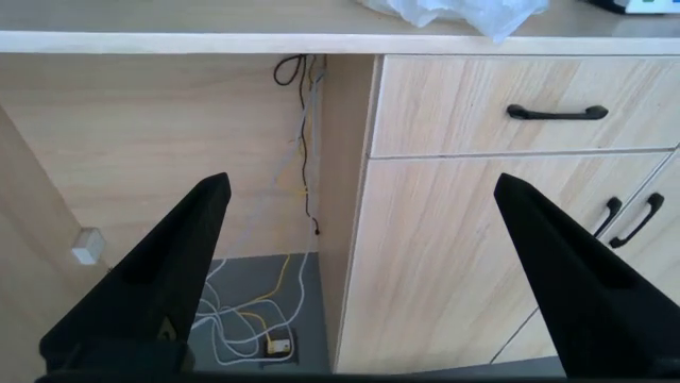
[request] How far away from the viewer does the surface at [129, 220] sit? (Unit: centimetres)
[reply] It's roughly 108.9cm from the lens.
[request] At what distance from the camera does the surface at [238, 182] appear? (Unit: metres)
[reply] Maybe 1.052m.
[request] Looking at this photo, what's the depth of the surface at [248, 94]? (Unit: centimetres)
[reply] The depth is 87.2cm.
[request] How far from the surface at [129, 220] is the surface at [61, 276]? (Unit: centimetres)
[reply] roughly 22.7cm
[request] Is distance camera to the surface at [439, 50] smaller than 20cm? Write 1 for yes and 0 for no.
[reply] 0
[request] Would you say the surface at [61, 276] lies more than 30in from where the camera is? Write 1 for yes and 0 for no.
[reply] 1
